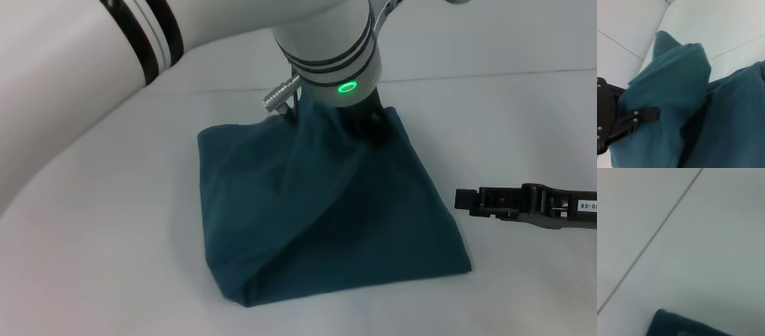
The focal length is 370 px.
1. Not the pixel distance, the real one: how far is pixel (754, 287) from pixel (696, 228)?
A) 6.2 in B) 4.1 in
B
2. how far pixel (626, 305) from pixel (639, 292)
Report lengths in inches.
0.8 in.
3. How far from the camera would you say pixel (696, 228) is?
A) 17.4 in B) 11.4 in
A
